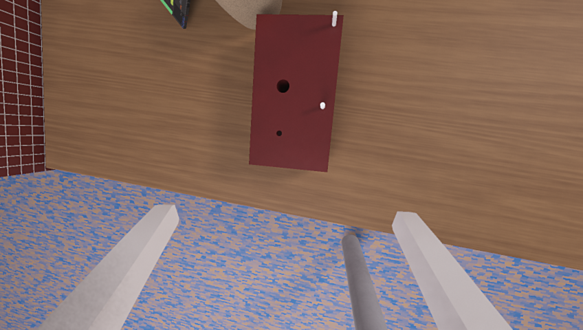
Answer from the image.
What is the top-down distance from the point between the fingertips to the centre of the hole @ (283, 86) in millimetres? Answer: 106
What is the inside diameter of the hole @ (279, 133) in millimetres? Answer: 8
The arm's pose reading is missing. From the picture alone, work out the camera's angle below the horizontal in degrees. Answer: 79
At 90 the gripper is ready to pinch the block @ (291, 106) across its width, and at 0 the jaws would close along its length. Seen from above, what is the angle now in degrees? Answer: 88
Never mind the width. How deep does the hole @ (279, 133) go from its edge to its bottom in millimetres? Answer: 10
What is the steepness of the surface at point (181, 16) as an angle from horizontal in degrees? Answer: 41
